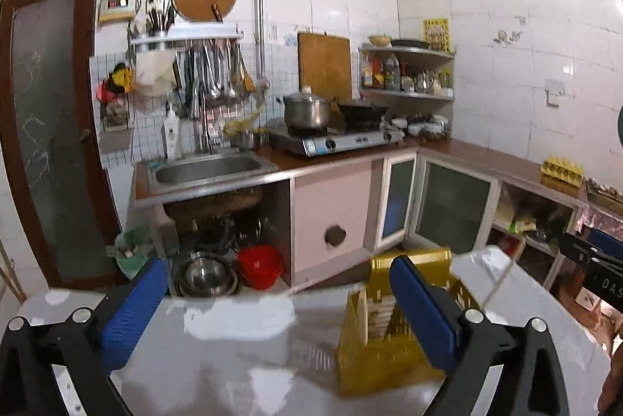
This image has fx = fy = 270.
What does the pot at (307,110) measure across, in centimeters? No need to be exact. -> Probably around 24 cm.
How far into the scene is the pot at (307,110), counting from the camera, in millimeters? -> I'd estimate 1271 mm.
